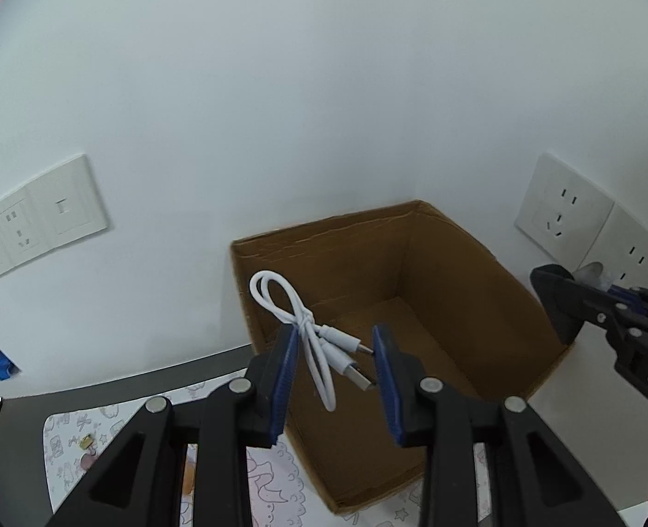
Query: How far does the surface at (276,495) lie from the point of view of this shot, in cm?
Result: It's roughly 27.8 cm from the lens.
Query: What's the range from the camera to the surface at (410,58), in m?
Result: Close to 0.248 m.
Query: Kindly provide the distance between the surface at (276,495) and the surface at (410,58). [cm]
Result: ~56.0 cm
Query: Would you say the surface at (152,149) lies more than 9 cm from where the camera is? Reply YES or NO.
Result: YES.
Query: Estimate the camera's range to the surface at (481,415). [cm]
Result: Looks like 6.5 cm.
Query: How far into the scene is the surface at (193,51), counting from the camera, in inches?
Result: Depth: 6.8 in.
